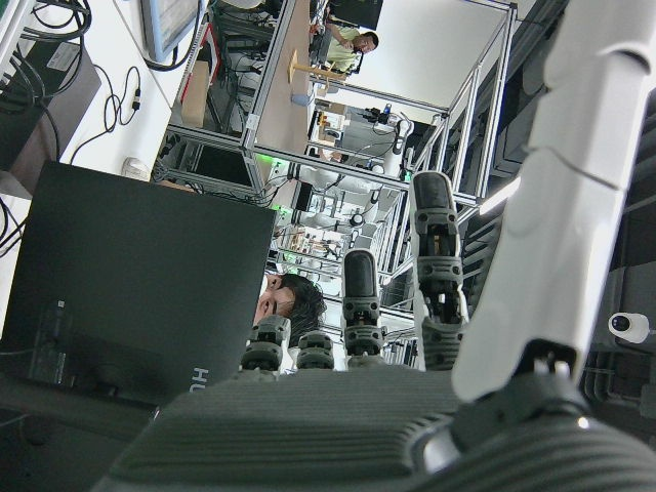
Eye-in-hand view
sensor-to-point (x=429, y=259) distance: 178 millimetres
point (x=78, y=476) depth value: 629 millimetres
depth reading for point (x=561, y=335): 72 millimetres
point (x=155, y=136) distance from viewpoint: 1166 millimetres
Euclidean point (x=78, y=476)–point (x=155, y=136): 794 millimetres
point (x=546, y=408) to point (x=87, y=200) dist: 649 millimetres
